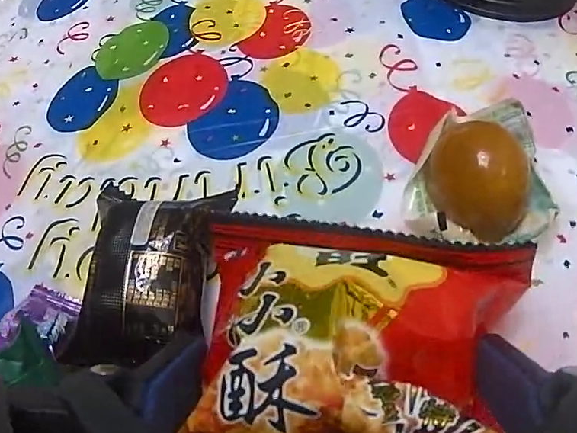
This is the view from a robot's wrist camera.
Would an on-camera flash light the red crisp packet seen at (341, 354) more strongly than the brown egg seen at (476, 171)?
Yes
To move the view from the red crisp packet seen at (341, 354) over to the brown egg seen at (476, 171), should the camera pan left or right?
Right
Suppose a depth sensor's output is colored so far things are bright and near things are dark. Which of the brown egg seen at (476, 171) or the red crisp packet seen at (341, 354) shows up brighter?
The brown egg
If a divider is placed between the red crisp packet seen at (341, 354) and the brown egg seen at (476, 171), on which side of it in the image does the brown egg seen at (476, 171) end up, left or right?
Right
